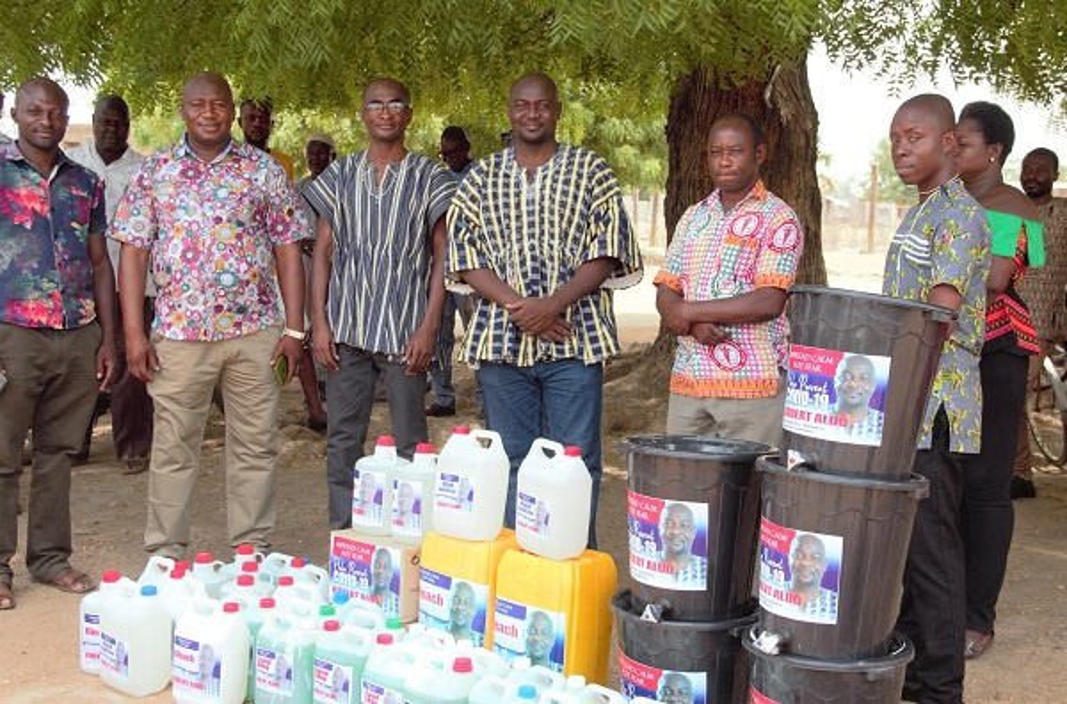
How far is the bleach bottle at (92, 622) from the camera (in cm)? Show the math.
Edge pixels: (119, 572), (80, 668)
Actual span ~ 37.9 cm
Apparent span = sqrt((119 - 80)**2 + (668 - 572)**2) = 104 px
Focal length ~ 1210 px
Depth = focal length * actual span / apparent span = 1210 * 37.9 / 104 = 441.0 cm
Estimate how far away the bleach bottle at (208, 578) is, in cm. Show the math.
Edge pixels: (195, 555), (221, 588)
Actual span ~ 16.3 cm
Apparent span = sqrt((221 - 195)**2 + (588 - 555)**2) = 42 px
Depth = focal length * actual span / apparent span = 1210 * 16.3 / 42 = 469.6 cm
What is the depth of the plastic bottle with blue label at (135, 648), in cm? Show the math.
Edge pixels: (143, 585), (140, 697)
Actual span ~ 40.0 cm
Apparent span = sqrt((143 - 140)**2 + (697 - 585)**2) = 112 px
Depth = focal length * actual span / apparent span = 1210 * 40.0 / 112 = 432.1 cm
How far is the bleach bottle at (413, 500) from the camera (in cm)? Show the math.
Edge pixels: (418, 443), (411, 545)
Actual span ~ 39.0 cm
Apparent span = sqrt((418 - 411)**2 + (545 - 443)**2) = 102 px
Depth = focal length * actual span / apparent span = 1210 * 39.0 / 102 = 462.6 cm
